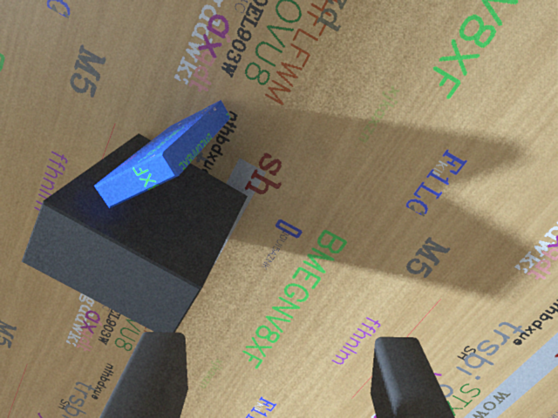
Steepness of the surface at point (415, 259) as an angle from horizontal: 0°
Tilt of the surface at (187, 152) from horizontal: 90°
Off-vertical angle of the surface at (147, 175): 90°
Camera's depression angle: 63°
